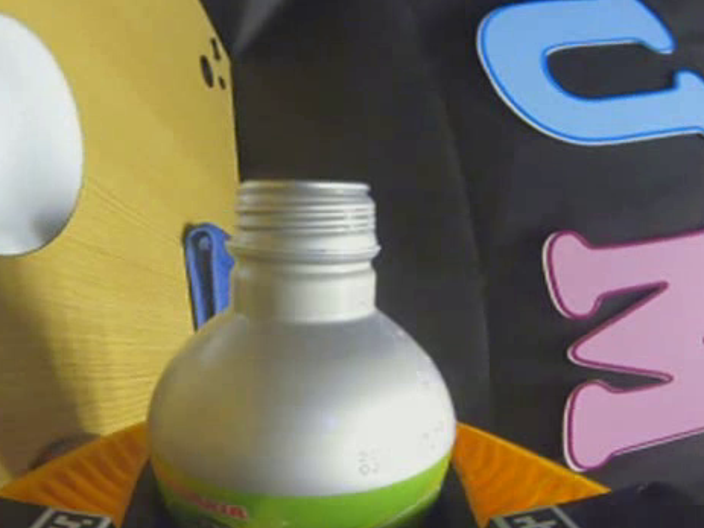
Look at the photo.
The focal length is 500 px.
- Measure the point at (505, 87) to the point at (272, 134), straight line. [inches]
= 12.0
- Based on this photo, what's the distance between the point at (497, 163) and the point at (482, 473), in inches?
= 19.5
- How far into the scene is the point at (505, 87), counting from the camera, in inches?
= 20.7
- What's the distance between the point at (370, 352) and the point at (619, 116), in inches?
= 22.3
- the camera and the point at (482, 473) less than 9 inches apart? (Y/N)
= Y
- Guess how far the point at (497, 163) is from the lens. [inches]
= 21.1
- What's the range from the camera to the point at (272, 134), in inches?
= 23.9
